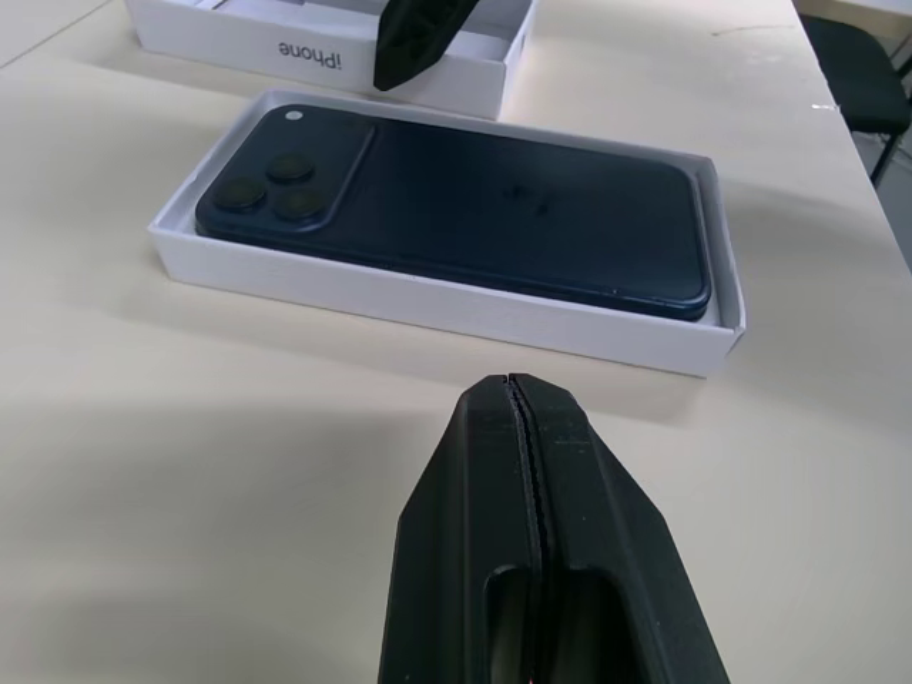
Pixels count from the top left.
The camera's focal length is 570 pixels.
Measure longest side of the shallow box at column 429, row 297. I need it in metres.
Somewhere around 0.171 m.

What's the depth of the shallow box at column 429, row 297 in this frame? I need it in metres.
Estimated at 0.162 m.

